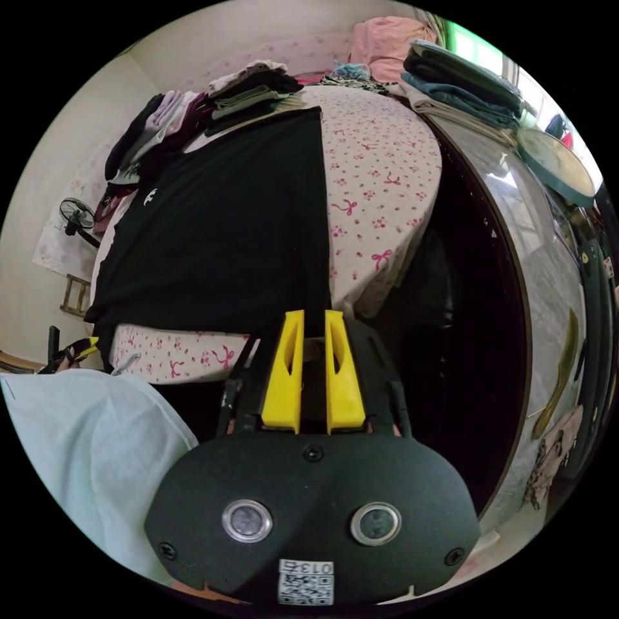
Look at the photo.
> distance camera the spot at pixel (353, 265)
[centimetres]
18.0 centimetres
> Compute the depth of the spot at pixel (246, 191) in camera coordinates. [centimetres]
23.3 centimetres
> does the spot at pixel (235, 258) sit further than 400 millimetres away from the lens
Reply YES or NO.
NO
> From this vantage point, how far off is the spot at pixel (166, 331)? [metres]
0.210 metres
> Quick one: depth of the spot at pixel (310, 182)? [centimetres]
21.5 centimetres
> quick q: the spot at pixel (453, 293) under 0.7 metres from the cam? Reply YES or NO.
YES
